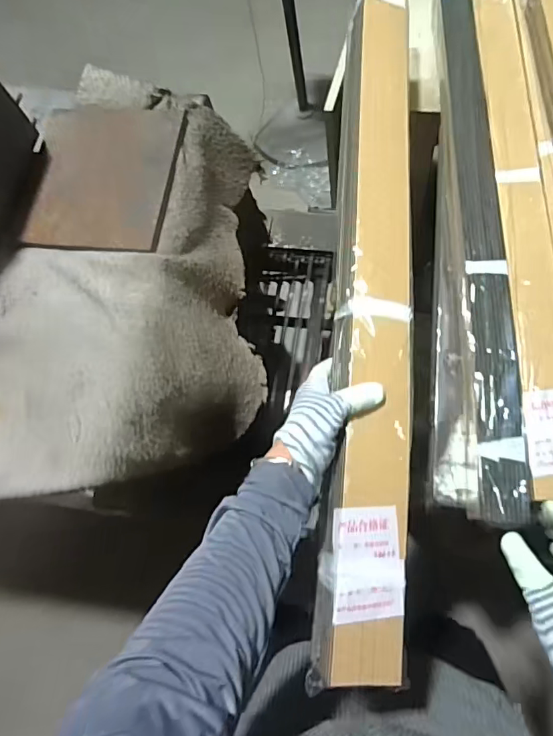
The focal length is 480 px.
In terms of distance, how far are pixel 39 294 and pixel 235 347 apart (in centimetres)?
23.5

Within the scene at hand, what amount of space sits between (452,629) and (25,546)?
1375mm

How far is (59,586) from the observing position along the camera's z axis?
1.85 metres

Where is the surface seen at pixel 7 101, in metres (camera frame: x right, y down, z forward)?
(-0.304, -0.306, 0.571)

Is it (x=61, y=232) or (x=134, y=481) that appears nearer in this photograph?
(x=61, y=232)

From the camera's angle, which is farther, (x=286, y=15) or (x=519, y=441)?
(x=286, y=15)

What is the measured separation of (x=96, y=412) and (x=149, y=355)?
8.1cm

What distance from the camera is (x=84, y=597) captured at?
1.91 m

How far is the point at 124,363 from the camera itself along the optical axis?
541 mm

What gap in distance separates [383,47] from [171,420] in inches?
24.46

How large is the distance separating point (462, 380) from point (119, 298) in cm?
49.3

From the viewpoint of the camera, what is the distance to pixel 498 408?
2.016ft

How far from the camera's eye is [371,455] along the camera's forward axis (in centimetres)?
50.8

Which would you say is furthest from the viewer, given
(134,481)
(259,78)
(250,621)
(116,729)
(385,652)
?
(134,481)

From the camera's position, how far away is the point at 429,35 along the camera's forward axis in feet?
3.14

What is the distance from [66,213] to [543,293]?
0.65 m

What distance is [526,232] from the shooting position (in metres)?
0.70

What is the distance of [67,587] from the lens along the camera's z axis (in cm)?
186.6

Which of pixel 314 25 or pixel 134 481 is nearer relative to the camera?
pixel 314 25

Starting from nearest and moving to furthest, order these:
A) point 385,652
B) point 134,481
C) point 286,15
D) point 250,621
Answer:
point 250,621 < point 385,652 < point 286,15 < point 134,481

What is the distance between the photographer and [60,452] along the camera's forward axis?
1.695 feet

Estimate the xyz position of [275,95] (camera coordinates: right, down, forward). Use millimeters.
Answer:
(2, -978, 1702)

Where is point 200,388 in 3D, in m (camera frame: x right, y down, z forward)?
(-0.089, 0.024, 0.599)
